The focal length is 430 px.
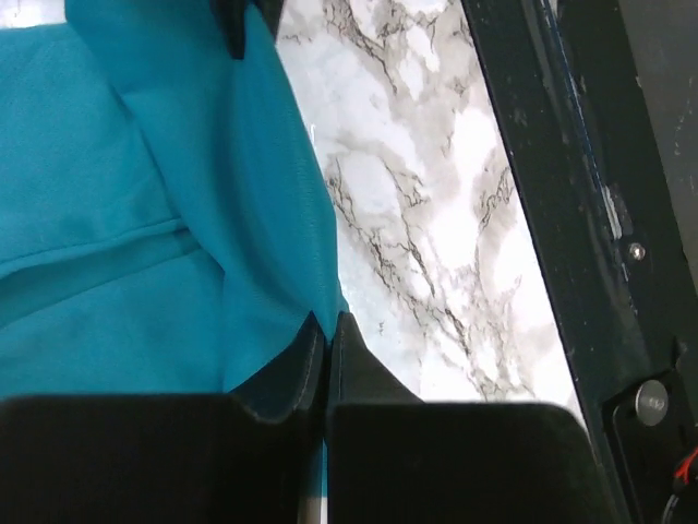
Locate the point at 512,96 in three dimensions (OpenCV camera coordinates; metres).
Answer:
(0.098, -0.105, 0.260)

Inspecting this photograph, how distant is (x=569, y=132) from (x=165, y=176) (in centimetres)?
24.5

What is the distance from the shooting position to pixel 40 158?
16.6 cm

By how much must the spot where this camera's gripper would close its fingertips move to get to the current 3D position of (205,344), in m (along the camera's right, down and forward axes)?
(-0.057, 0.014, 0.034)

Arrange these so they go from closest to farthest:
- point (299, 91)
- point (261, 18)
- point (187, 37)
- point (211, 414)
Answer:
point (211, 414) < point (261, 18) < point (187, 37) < point (299, 91)

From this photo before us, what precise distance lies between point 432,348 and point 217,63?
172 mm

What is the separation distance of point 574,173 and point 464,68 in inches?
3.94

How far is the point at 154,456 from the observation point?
1.23 inches

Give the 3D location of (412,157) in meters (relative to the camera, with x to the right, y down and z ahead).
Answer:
(0.033, -0.060, 0.235)

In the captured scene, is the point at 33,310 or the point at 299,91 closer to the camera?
the point at 33,310

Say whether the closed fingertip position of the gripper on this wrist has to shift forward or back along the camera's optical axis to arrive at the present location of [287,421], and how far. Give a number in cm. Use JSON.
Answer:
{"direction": "back", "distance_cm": 9.0}

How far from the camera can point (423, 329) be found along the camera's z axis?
234mm

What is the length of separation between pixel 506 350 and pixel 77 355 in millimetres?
219

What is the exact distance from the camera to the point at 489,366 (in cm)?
24.8

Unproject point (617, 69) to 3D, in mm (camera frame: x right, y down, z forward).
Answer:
(181, -134, 287)

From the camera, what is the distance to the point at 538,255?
0.26 m

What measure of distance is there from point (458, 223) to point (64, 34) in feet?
0.67

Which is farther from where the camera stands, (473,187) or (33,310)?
(473,187)

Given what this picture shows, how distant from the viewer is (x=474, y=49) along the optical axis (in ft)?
0.82

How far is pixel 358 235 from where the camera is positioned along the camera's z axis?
22.2cm

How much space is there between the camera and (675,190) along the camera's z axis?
30.4 centimetres

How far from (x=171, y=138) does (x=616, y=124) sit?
11.03 inches

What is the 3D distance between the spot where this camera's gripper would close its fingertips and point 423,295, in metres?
0.10

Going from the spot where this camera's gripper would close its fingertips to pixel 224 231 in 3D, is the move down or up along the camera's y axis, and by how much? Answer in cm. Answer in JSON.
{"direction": "up", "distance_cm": 3.3}

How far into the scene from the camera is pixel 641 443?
287 millimetres

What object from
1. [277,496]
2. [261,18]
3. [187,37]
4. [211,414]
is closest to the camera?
[211,414]
